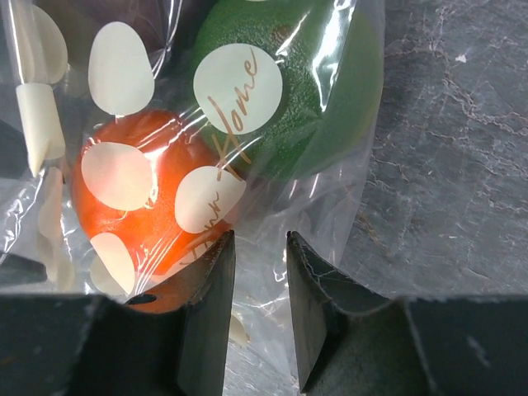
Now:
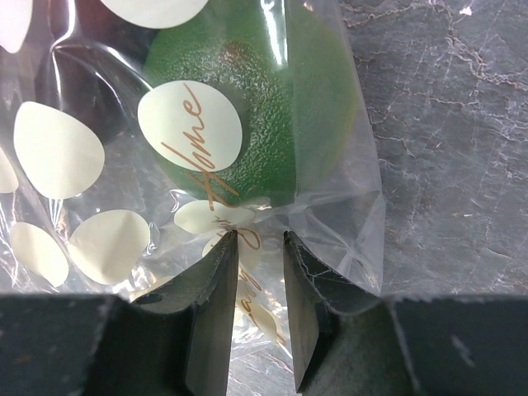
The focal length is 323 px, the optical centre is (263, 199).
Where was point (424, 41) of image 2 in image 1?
[423, 81]
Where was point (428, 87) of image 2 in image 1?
[424, 120]
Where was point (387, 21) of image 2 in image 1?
[392, 61]
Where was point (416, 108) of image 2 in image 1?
[412, 138]
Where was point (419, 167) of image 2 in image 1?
[412, 191]
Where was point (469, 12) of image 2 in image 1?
[464, 60]
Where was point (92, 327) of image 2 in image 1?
on the gripper
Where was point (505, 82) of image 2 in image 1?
[492, 123]
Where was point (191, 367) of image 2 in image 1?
on the gripper
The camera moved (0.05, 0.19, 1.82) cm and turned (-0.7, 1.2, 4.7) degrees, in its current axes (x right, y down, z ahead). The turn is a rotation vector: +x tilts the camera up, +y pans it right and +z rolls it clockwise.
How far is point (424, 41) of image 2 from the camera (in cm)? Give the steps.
In image 1: (423, 81)
Lens distortion: small
With the camera's turn undone = (423, 81) rotated by (0.7, -1.2, -4.7) degrees = (405, 65)
Shift in y = 65 - 41 = 24 px
Pixels from centre = 65 - 199 = -134 px
Depth = (focal length * move down - pixels from centre * move ahead) / shift = (323 * 0.19 - (-134) * 1.82) / 24 = (61.37 - (-243.88)) / 24 = 305.25 / 24 = 12.7 cm
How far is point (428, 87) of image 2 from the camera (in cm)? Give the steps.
In image 1: (424, 120)
Lens distortion: small
With the camera's turn undone = (424, 120) rotated by (0.7, -1.2, -4.7) degrees = (409, 104)
Shift in x = 409 - 428 = -19 px
Pixels from centre = 409 - 263 = 146 px
Depth = (focal length * move right - pixels from centre * move ahead) / shift = (323 * 0.05 - 146 * 1.82) / (-19) = (16.15 - 265.72) / (-19) = -249.57 / (-19) = 13.1 cm
